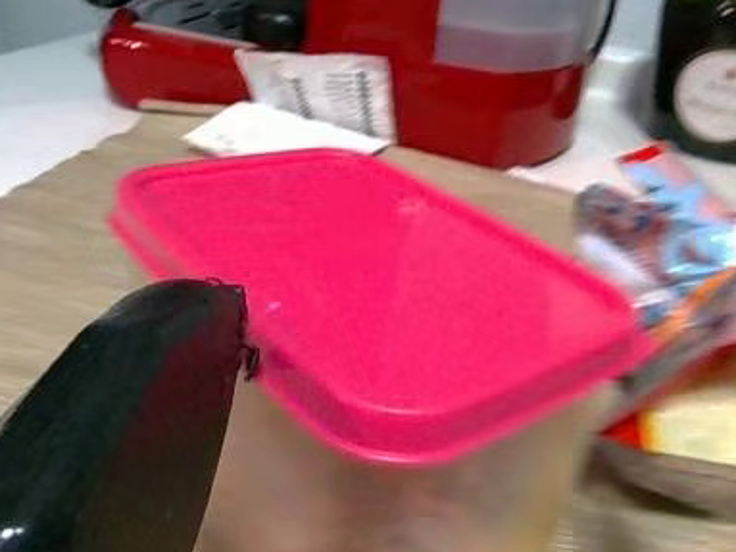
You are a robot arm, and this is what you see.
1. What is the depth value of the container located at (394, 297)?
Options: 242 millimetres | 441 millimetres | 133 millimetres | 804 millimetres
133 millimetres
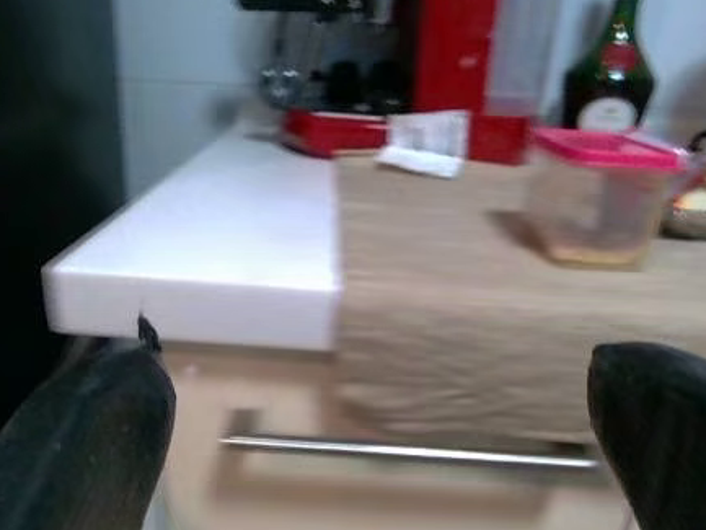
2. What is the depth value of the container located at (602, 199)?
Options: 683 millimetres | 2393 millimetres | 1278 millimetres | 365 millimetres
365 millimetres
